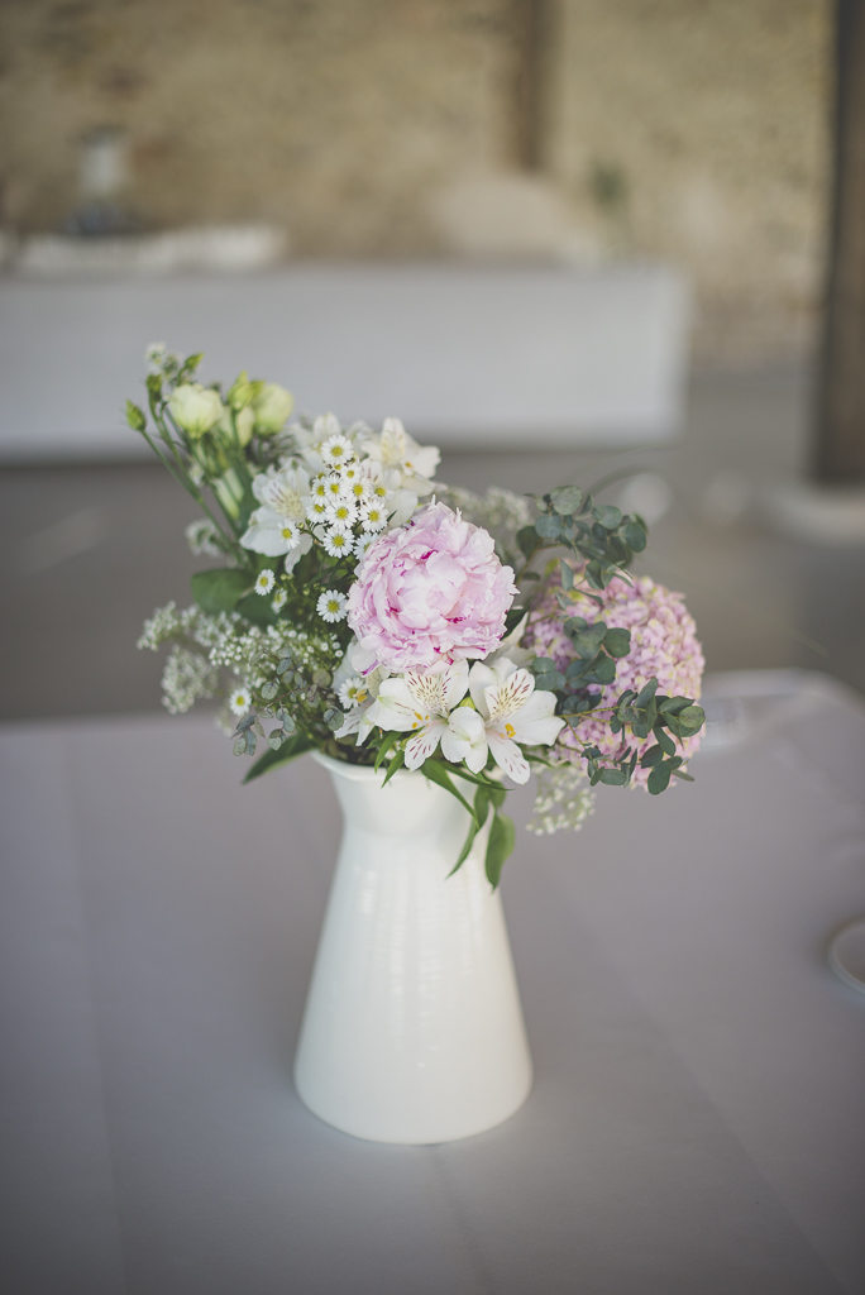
Input: Give me the depth of the green leaf @ (x=498, y=847). Give it in centimeters. Just the number.
Output: 104.9
Input: Less than 50 cm from the camera: is that where the white ceramic pitcher is?
Output: no
Input: Range to point (x=563, y=942) (centimeters)? Just the number.
Output: 127.7
Input: Give me the direct distance from point (x=563, y=942) to the white alstroemeria flower @ (x=512, y=713). Give it in centimeters. Just the number.
Output: 34.3
Input: Q: distance between the green leaf @ (x=498, y=847) and point (x=487, y=1069) (centimeters)? Just the number.
Output: 14.1
Input: Which is closest to the camera between point (x=113, y=983) and the white alstroemeria flower @ (x=512, y=713)?
Output: white alstroemeria flower @ (x=512, y=713)
Input: Work out how far point (x=487, y=1069) is from the camera's viewpoint. Give it in centimeters. Just the number.
Output: 108.7
Input: Point (x=294, y=596) closer than 50 cm to the lens?
Output: no
